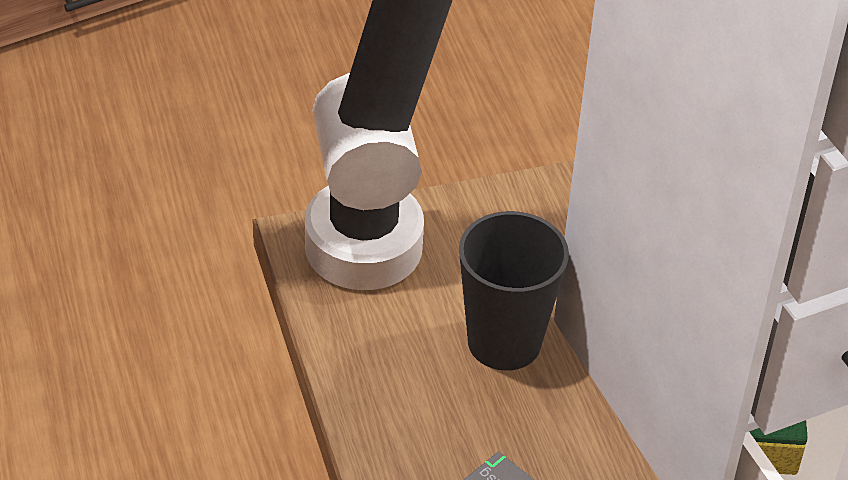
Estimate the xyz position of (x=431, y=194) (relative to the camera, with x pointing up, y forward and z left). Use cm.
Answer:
(3.2, 144.2, -0.5)

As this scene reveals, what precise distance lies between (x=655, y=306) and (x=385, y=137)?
208 millimetres

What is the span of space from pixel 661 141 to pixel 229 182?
1.508m

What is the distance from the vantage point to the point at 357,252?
1.352 metres

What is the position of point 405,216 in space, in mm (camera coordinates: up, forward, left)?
(16, 1377, 13)

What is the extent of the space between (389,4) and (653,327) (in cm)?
25.2

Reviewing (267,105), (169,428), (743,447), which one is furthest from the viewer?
(267,105)

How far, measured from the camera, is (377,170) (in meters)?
1.299

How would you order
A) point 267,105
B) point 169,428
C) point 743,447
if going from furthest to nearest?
point 267,105 → point 169,428 → point 743,447

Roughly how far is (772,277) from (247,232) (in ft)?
5.015

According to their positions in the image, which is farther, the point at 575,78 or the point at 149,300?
the point at 575,78

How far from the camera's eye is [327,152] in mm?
1300

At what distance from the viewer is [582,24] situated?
283.3 centimetres

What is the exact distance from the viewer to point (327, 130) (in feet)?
4.290

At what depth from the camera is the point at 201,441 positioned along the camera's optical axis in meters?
2.307

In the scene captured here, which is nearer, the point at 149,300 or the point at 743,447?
the point at 743,447

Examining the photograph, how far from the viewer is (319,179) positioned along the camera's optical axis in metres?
2.603

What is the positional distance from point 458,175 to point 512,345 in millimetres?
1318

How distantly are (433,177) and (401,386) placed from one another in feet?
4.285

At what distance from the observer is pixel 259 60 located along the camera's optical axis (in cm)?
275.6

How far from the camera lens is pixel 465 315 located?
1.322 metres

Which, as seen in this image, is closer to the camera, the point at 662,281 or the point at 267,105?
the point at 662,281

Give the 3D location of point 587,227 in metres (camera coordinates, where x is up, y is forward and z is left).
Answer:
(0.008, 1.266, -0.102)
